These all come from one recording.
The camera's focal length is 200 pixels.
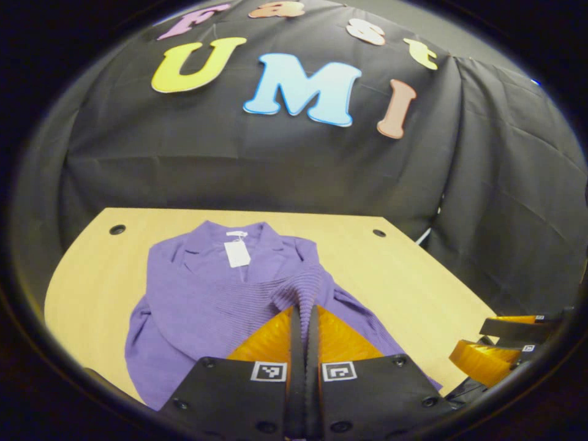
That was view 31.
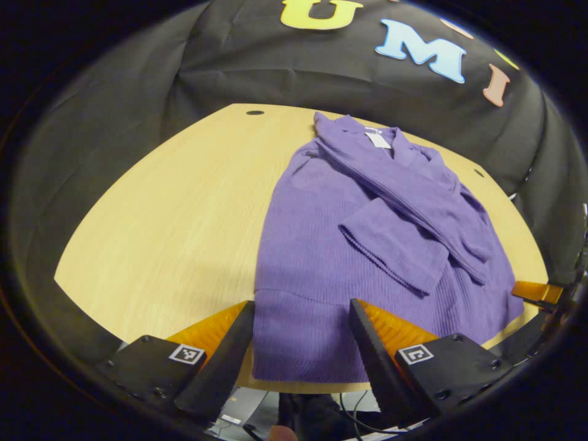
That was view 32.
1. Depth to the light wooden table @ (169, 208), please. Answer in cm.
From the viewpoint of this photo, the light wooden table @ (169, 208) is 24.0 centimeters away.
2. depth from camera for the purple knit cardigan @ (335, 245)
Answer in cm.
In this image, the depth of the purple knit cardigan @ (335, 245) is roughly 21.5 centimeters.
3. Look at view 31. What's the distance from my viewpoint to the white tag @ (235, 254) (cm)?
The white tag @ (235, 254) appears at a camera distance of 46.8 centimeters.
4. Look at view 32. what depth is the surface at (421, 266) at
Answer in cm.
Relative to the camera, the surface at (421, 266) sits at a depth of 19.1 centimeters.
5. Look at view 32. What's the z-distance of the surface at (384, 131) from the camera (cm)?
Along the camera's viewing axis, the surface at (384, 131) is 55.3 centimeters out.
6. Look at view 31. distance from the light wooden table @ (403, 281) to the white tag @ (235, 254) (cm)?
The light wooden table @ (403, 281) and the white tag @ (235, 254) sit about 47.1 centimeters from each other.
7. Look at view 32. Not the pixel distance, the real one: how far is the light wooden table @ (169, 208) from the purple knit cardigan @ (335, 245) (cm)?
Going straight from the light wooden table @ (169, 208) to the purple knit cardigan @ (335, 245) covers 23.2 centimeters.
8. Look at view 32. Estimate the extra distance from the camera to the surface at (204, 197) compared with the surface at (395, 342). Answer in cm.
Along the optical axis, the surface at (204, 197) is offset behind the surface at (395, 342) by 18.5 centimeters.
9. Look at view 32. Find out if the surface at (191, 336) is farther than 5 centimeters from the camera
yes
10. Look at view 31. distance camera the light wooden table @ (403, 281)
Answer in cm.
The distance between the lens and the light wooden table @ (403, 281) is 47.5 centimeters.
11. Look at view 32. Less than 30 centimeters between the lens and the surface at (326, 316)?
yes
